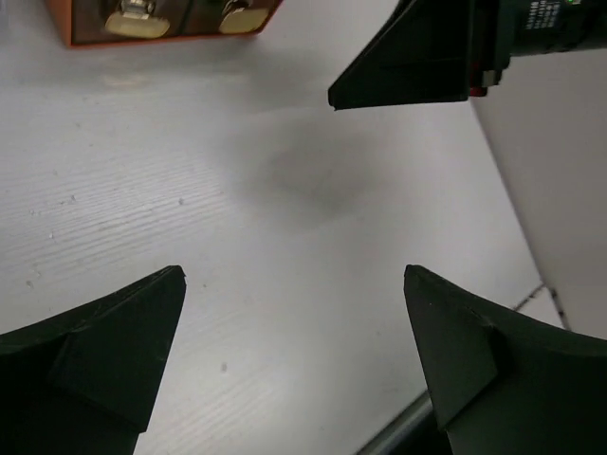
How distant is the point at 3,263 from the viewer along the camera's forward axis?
210 millimetres

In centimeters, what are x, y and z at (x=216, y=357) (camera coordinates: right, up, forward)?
(-6.3, -8.9, 26.2)

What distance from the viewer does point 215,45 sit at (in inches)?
12.53

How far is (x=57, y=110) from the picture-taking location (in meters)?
0.242

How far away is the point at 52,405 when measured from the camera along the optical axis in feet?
0.243

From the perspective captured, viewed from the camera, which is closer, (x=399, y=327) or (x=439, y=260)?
(x=399, y=327)

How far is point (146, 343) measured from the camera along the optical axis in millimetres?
117

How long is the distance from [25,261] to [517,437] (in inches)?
9.96

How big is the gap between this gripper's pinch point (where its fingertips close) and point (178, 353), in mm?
144

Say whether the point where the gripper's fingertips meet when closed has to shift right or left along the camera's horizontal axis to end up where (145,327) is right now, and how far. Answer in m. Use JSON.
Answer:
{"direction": "left", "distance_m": 0.045}

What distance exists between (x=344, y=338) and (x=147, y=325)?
0.230 meters

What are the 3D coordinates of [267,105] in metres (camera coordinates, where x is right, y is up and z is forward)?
(-0.034, 0.115, 0.334)

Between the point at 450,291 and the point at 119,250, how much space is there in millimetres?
214

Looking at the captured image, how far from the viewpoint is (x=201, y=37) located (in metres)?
0.307

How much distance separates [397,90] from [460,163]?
28.4 cm

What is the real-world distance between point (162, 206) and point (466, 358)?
229mm

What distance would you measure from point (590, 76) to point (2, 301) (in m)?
0.583

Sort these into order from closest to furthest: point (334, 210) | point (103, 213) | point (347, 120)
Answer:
point (103, 213) < point (334, 210) < point (347, 120)

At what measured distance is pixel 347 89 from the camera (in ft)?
0.758

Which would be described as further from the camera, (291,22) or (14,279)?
(291,22)

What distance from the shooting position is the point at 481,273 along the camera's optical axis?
448 mm

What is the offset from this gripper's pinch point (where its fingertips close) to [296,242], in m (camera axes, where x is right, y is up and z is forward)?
(-0.003, 0.008, 0.169)

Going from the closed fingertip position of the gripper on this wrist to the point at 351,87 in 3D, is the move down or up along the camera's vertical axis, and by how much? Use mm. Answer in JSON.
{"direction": "up", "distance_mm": 107}

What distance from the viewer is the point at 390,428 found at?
327 mm

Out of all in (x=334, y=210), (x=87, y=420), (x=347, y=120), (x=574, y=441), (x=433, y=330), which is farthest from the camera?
(x=347, y=120)

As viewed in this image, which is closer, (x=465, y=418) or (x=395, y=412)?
(x=465, y=418)

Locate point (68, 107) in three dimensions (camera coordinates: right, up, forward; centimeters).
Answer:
(-15.9, 8.4, 24.6)
